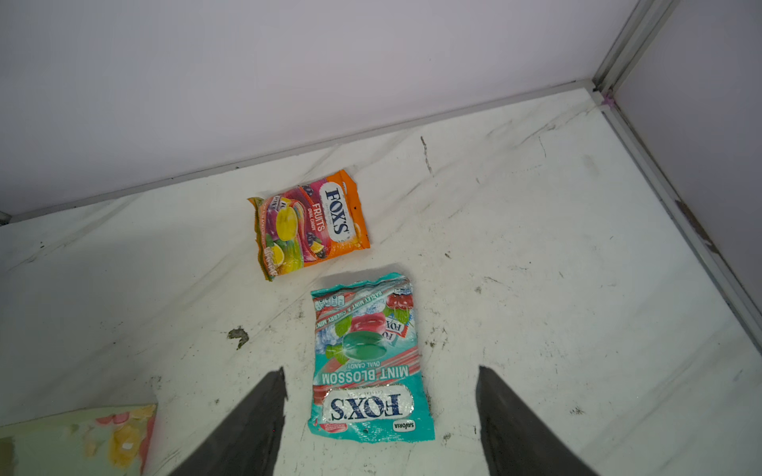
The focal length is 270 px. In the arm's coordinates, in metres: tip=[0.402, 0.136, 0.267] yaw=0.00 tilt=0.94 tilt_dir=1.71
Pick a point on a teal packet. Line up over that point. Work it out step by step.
Teal packet: pixel (369, 395)
Spot straight below the gripper: (413, 375)
Gap right in the image ≈ -0.049 m
Gap up in the image ≈ -0.018 m
Image right, in the arm's axes = (cos(yaw), sin(yaw)) = (cos(0.00), sin(0.00)) = (1.000, 0.000)
Image up, in the arm's axes = (-sin(yaw), cos(yaw)) = (0.000, 1.000)
Move = gap right * image right + gap up * image up = -0.049 * (1.000, 0.000) + (-0.018) * (0.000, 1.000) = (-0.049, -0.018) m
New position = tip + move = (0.402, 0.136) + (-0.049, -0.018) = (0.353, 0.118) m
Distance to move = sqrt((-0.049)^2 + (-0.018)^2) = 0.052 m
Lined up before the move (within 0.02 m)? 0.052 >= 0.02, so no
